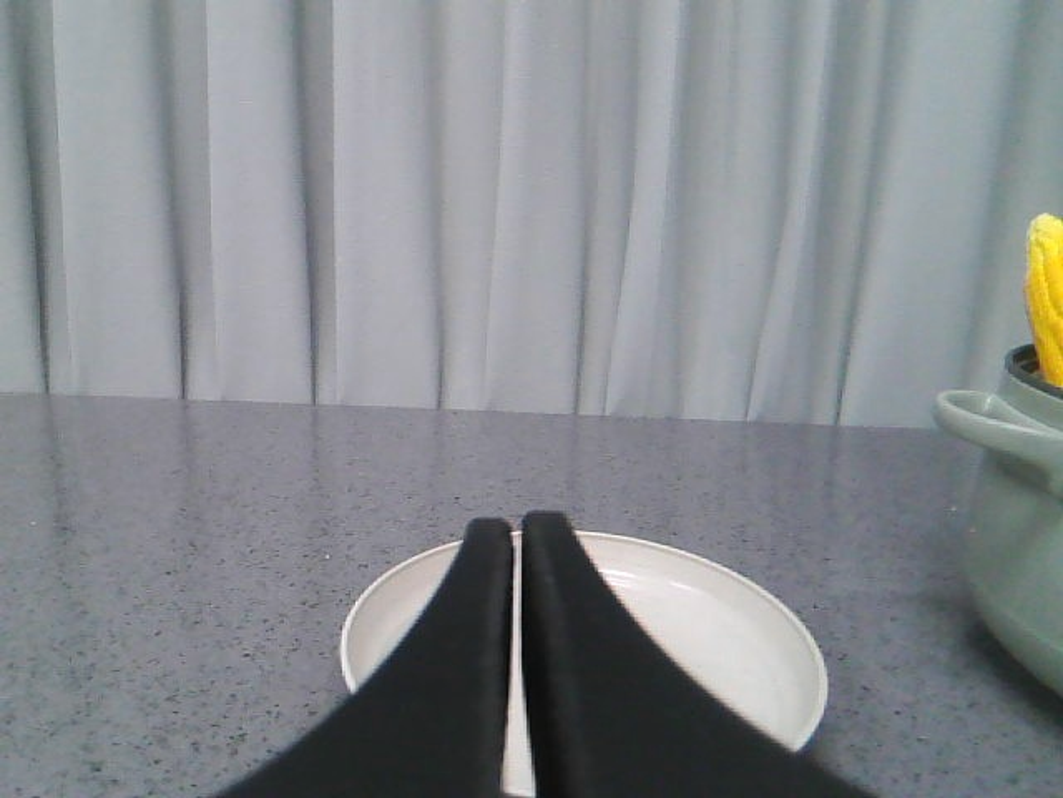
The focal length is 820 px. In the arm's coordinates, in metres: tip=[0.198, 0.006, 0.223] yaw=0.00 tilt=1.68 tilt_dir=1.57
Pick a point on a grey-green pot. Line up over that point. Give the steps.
Grey-green pot: pixel (1014, 547)
Spot straight below the gripper: below the image
Offset right in the image ≈ 0.216 m
Offset up in the image ≈ 0.202 m
Image right, in the arm's axes = (cos(yaw), sin(yaw)) = (cos(0.00), sin(0.00)) = (1.000, 0.000)
Image up, in the arm's axes = (-sin(yaw), cos(yaw)) = (0.000, 1.000)
Move = offset right × image right + offset up × image up = 0.216 × (1.000, 0.000) + 0.202 × (0.000, 1.000) = (0.216, 0.202) m
Target = tip + move = (0.198, 0.006) + (0.216, 0.202) = (0.414, 0.208) m
Distance to move = √(0.216² + 0.202²) = 0.296 m
Lined up already (within 0.02 m)? 0.296 ≥ 0.02, so no
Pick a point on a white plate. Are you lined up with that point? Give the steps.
White plate: pixel (733, 635)
Spot straight below the gripper: below the image
Offset right in the image ≈ 0.107 m
Offset up in the image ≈ 0.216 m
Image right, in the arm's axes = (cos(yaw), sin(yaw)) = (cos(0.00), sin(0.00)) = (1.000, 0.000)
Image up, in the arm's axes = (-sin(yaw), cos(yaw)) = (0.000, 1.000)
Move = offset right × image right + offset up × image up = 0.107 × (1.000, 0.000) + 0.216 × (0.000, 1.000) = (0.107, 0.216) m
Target = tip + move = (0.198, 0.006) + (0.107, 0.216) = (0.305, 0.222) m
Distance to move = √(0.107² + 0.216²) = 0.241 m
Lined up (within 0.02 m)? 0.241 ≥ 0.02, so no
